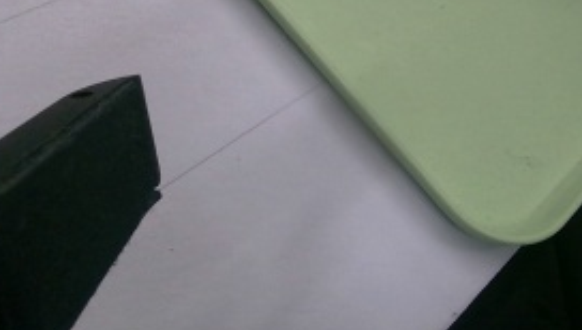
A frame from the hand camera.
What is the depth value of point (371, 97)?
I'd say 19.7 cm.

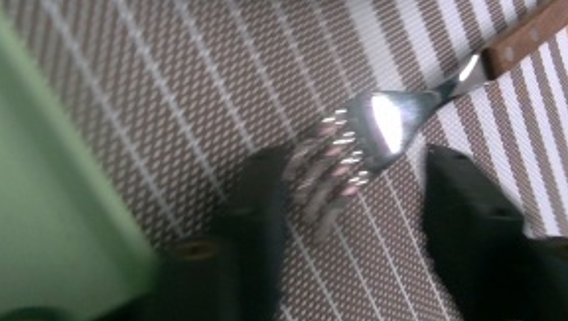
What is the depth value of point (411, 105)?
I'd say 13.3 cm.

